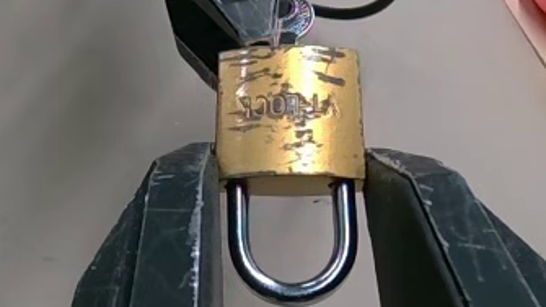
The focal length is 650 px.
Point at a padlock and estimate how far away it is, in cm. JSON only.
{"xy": [289, 136], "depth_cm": 10.5}
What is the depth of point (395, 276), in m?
0.089
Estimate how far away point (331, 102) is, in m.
0.109
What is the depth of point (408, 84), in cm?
32.0
